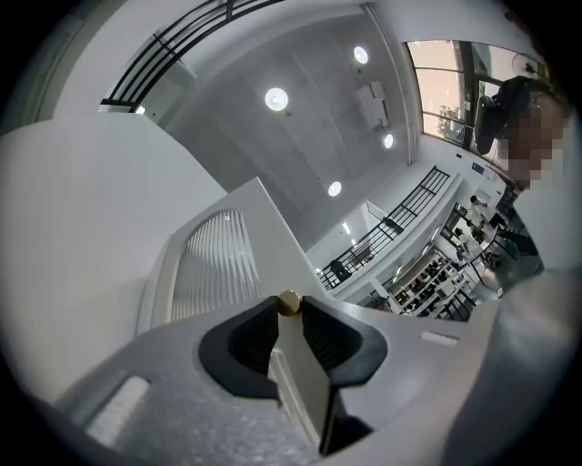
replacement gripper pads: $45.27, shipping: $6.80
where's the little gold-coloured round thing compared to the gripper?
it's between the tips of the two black gripper jaws.
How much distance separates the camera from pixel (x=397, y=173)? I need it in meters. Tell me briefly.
Looks like 4.89 m.
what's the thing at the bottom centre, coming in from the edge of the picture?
black gripper jaws
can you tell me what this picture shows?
a tilted wide-angle view from a gripper in a big white indoor space, with a white ribbed panel nearby, round ceiling lights above, and people off to the right.
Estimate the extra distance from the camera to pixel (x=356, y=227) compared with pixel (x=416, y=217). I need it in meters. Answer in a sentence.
My estimate is 2.65 m.
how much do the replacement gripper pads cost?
the replacement gripper pads cost $45.27.
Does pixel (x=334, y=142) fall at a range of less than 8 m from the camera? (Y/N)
Y
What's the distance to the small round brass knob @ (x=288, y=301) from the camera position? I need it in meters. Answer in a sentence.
It's 0.10 m away.
